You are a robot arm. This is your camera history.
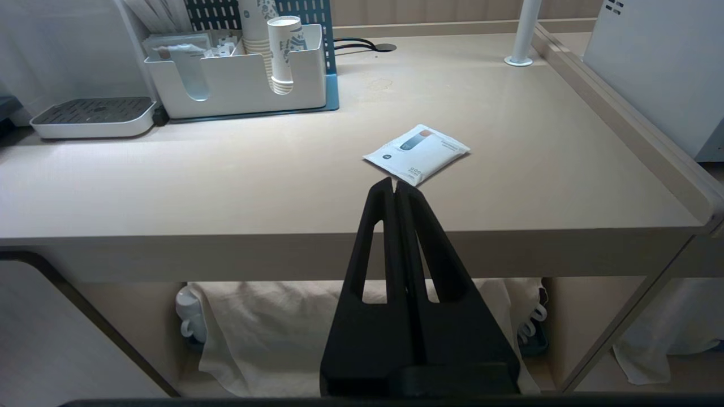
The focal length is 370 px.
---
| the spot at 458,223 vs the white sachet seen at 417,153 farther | The white sachet seen at 417,153. |
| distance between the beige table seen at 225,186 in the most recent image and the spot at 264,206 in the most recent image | 0.076 metres. |
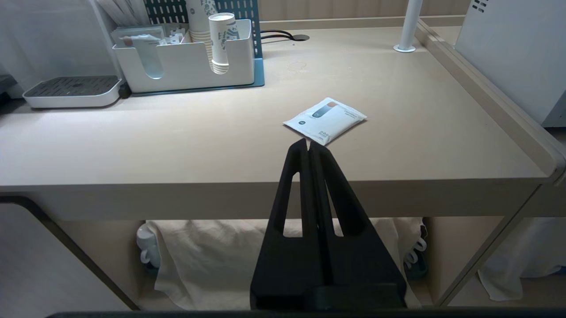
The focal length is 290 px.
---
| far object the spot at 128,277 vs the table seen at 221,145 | The spot at 128,277. |
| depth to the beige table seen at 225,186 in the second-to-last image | 0.512 metres. |
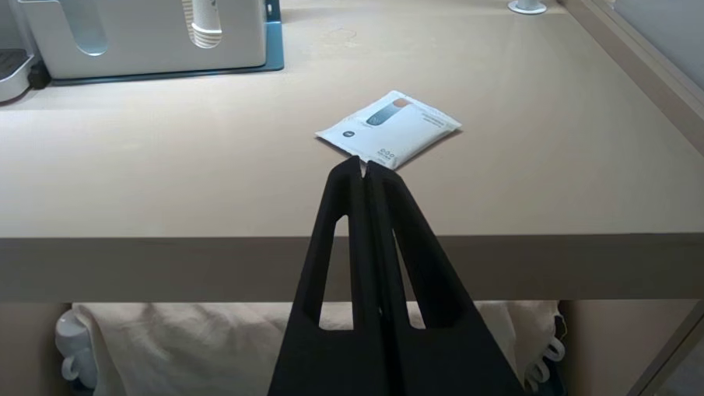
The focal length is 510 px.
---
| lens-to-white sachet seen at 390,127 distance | 0.558 metres. |
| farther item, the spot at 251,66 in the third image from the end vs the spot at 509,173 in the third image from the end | The spot at 251,66 in the third image from the end. |
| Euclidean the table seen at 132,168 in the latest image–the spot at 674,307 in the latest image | 0.601 metres. |
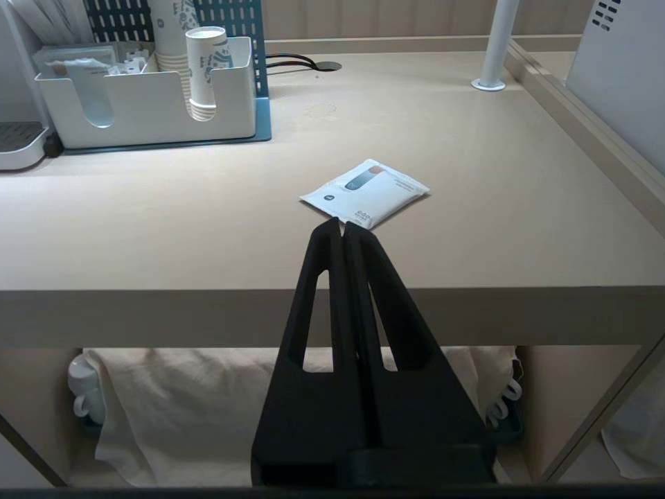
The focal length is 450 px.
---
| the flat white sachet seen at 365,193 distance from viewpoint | 0.556 metres. |
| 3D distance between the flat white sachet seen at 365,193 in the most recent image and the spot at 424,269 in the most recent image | 0.140 metres. |
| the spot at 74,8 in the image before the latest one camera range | 0.586 metres. |
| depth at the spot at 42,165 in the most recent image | 0.612 metres. |
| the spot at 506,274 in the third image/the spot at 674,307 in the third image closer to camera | The spot at 506,274 in the third image. |
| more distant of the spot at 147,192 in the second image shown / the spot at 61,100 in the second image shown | The spot at 61,100 in the second image shown. |
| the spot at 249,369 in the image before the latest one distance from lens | 0.778 metres. |
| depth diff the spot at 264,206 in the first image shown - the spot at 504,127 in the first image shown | -0.117 metres. |
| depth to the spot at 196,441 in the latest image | 0.799 metres. |
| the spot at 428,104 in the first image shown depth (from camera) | 0.666 metres. |
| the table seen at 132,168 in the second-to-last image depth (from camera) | 0.507 metres. |
